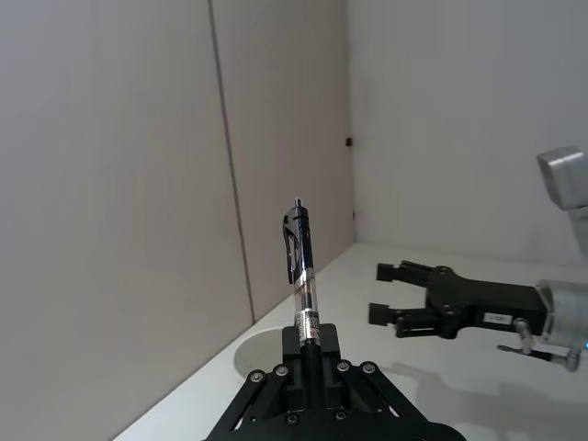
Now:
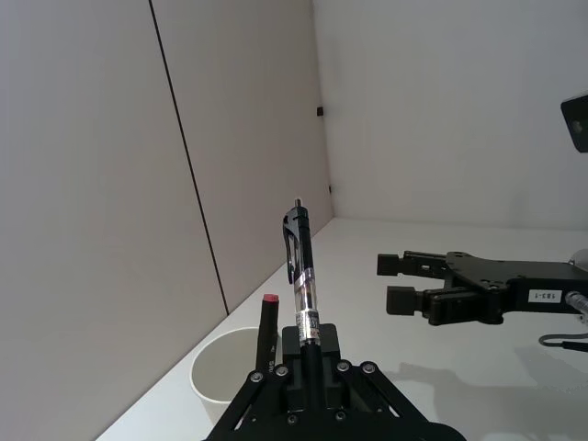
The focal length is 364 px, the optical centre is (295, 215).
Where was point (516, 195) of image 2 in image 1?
[534, 231]
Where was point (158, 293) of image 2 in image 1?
[197, 294]
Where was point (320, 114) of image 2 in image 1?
[348, 144]
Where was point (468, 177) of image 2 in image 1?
[487, 211]
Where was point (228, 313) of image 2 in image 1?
[254, 322]
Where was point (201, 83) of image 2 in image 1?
[249, 110]
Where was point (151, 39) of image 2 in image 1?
[212, 72]
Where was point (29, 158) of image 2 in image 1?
[111, 164]
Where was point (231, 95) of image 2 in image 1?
[273, 122]
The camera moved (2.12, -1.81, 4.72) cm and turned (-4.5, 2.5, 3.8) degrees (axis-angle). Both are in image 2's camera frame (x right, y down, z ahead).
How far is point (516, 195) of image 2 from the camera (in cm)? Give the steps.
Match in image 1: (534, 231)
Lens distortion: small
Corrected for the turn = (534, 231) rotated by (4.5, -2.5, -3.8) degrees = (512, 187)
Shift in y = 187 - 195 = -8 px, too small to triangulate
Estimated depth ≈ 68.4 cm
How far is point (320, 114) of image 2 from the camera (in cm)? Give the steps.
Match in image 1: (348, 144)
Lens distortion: small
Corrected for the turn = (348, 144) rotated by (4.5, -2.5, -3.8) degrees = (327, 111)
Shift in x = 327 - 320 = 7 px, too small to triangulate
Estimated depth ≈ 79.2 cm
